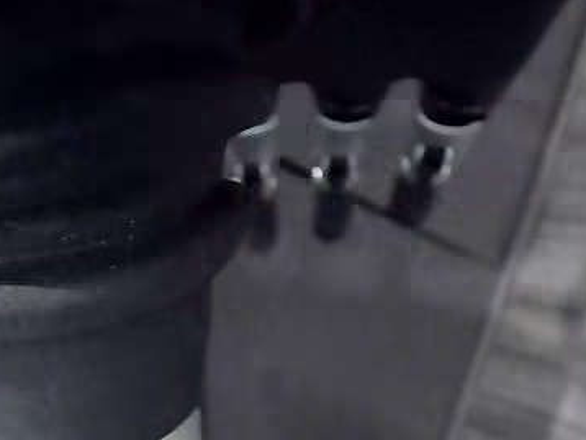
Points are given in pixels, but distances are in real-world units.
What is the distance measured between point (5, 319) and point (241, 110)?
3.8 cm

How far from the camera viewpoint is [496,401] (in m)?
0.61

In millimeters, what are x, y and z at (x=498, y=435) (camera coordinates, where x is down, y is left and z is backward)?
(278, -267, -599)

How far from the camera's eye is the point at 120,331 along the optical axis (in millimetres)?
60

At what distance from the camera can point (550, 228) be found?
0.62m

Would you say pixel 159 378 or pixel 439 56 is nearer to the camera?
pixel 159 378

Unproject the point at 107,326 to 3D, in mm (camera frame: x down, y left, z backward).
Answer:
(13, 23, -59)

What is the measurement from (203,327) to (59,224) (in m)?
0.03

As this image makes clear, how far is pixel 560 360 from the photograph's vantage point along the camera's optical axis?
573mm

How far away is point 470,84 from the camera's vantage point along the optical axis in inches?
3.99

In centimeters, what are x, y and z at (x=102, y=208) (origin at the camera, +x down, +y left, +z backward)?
(-0.1, 2.1, -5.6)

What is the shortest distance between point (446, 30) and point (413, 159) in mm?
84

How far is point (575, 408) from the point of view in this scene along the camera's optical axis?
548 millimetres

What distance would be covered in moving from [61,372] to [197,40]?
4.2cm

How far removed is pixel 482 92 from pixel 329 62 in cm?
3.3

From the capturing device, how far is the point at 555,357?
57.8 centimetres

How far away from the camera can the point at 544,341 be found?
0.59m

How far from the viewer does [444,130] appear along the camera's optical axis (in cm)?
13.6
